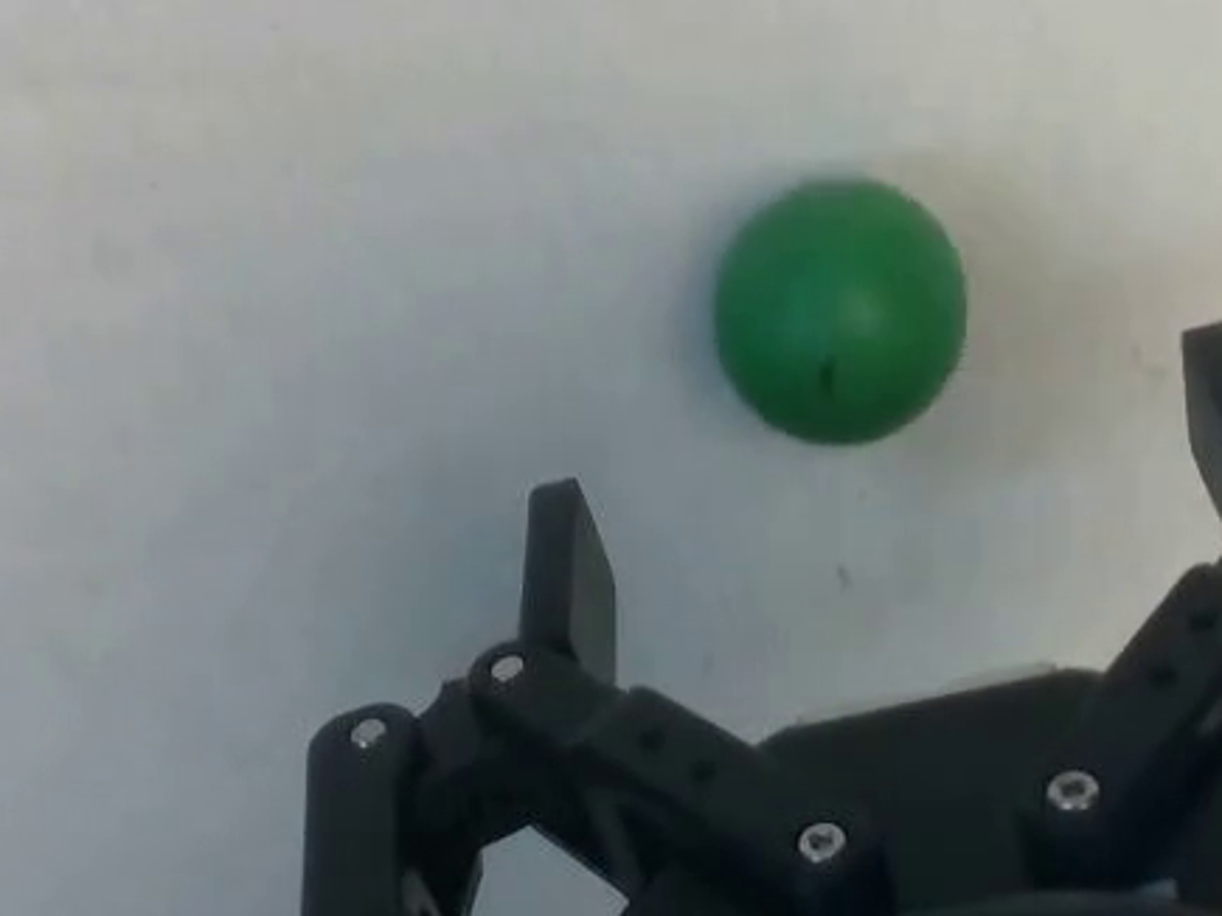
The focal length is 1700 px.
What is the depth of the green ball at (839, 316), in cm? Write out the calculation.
True span ≈ 4.2 cm
Edge pixels: (839, 181), (839, 442)
Span in the image = 442 − 181 = 261 px
Distance from the camera = focal length × true span ÷ span in the image = 1700 × 4.2 ÷ 261 = 27.4 cm
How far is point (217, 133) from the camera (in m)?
0.300
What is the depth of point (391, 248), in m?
0.311
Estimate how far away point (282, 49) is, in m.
0.290
